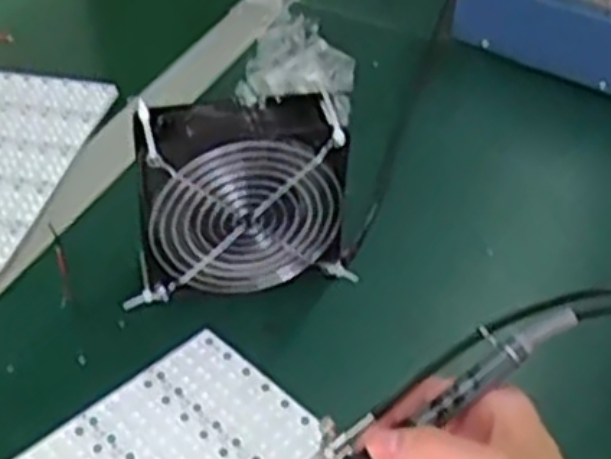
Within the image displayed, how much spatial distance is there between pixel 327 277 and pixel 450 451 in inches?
8.24

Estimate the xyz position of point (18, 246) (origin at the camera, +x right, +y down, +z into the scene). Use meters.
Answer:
(-0.182, 0.010, 0.632)

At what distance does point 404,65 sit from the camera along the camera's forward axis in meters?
0.826

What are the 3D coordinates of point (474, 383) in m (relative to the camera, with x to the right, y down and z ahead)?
(0.081, 0.073, 0.464)

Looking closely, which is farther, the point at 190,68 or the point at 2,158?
the point at 190,68

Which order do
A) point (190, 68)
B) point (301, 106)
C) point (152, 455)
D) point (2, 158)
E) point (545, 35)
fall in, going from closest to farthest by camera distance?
point (152, 455) → point (301, 106) → point (2, 158) → point (545, 35) → point (190, 68)

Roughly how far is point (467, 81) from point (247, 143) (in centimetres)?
32.4

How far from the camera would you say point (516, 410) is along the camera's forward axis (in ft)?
1.513

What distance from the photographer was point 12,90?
777 millimetres

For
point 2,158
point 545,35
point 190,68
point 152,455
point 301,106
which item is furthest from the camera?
point 190,68

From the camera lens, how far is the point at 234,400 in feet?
1.818

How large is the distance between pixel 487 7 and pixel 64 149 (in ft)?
1.218

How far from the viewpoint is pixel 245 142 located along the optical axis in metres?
0.554

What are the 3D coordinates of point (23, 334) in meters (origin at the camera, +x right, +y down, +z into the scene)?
(-0.164, 0.061, 0.585)

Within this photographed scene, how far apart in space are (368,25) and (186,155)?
35.4 cm

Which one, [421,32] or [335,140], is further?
[421,32]

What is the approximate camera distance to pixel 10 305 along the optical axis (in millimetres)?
600

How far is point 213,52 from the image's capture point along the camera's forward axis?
0.930m

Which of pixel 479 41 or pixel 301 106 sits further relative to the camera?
pixel 479 41

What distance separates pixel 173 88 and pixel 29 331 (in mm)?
413

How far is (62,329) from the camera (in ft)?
1.934

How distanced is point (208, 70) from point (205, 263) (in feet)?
1.226

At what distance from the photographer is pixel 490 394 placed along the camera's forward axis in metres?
0.471
